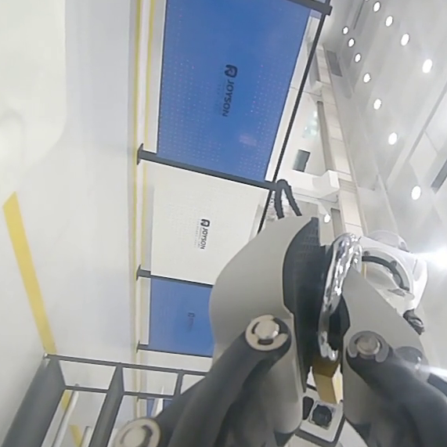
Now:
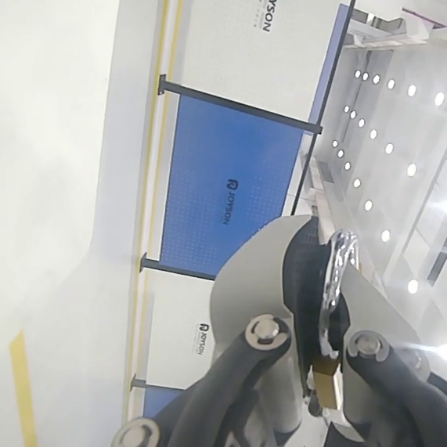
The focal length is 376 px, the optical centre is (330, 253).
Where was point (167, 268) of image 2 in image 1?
[165, 160]
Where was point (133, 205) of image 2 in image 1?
[124, 91]
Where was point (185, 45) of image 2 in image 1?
out of view
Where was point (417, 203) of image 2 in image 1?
[429, 104]
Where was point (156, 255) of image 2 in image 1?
[152, 147]
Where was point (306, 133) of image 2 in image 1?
[313, 14]
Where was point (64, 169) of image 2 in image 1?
[22, 32]
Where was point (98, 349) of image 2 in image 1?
[100, 240]
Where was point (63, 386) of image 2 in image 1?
[69, 274]
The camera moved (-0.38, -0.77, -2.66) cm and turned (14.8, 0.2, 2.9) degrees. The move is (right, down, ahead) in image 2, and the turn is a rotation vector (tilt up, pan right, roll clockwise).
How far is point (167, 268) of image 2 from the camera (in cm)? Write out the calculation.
In image 1: (165, 160)
Lens distortion: small
Without the rotation = (165, 160) rotated by (-14.8, -0.2, -2.9) degrees = (166, 267)
Parallax in x = 166 − 167 = -1 px, too small to triangulate
Depth by eye ≈ 330.9 cm
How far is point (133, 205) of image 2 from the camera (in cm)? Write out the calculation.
In image 1: (124, 91)
Lens distortion: too large to triangulate
Depth by eye ≈ 274.2 cm
